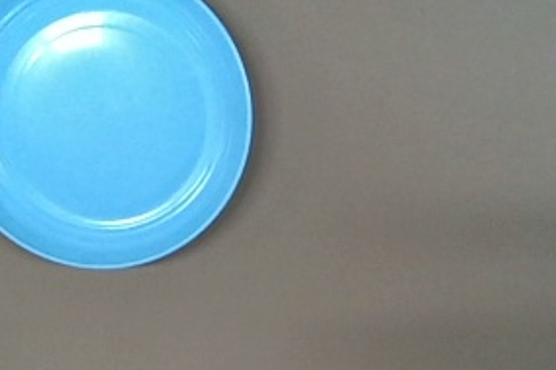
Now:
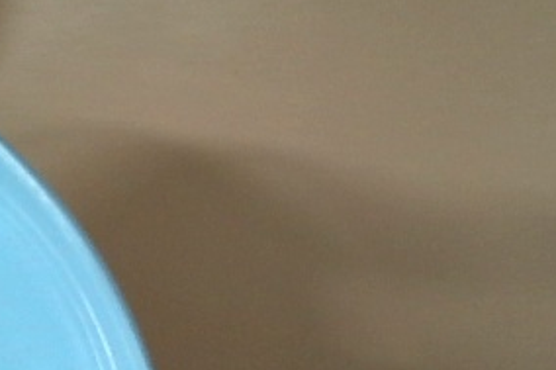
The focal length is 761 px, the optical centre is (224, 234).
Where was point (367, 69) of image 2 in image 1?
out of view
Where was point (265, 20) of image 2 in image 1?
out of view
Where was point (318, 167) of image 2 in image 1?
out of view
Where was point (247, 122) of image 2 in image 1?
out of view
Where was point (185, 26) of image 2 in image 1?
out of view
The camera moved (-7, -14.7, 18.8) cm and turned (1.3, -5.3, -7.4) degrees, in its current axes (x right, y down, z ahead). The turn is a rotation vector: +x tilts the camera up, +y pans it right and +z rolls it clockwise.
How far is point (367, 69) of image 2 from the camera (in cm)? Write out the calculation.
Same point in image 1: out of view, so can't triangulate
Depth ≈ 29.9 cm
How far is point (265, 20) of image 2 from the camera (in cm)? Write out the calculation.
Same point in image 1: out of view, so can't triangulate
Depth ≈ 30.1 cm
